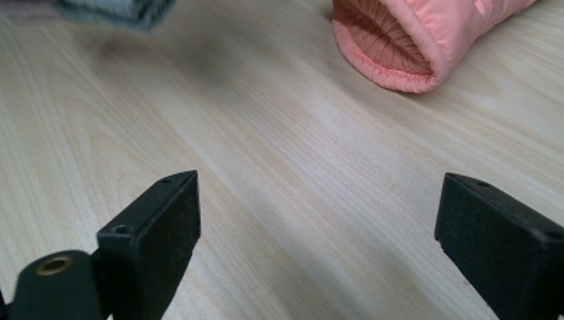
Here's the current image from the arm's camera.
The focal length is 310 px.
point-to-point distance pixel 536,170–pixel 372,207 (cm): 7.4
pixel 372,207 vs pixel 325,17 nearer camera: pixel 372,207
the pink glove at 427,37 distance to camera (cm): 12.9
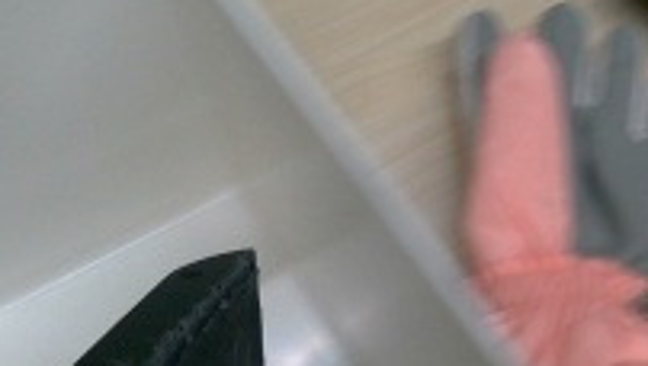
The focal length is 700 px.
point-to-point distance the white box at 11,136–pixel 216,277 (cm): 17.7
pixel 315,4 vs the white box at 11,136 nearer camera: white box at 11,136
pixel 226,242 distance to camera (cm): 30.3
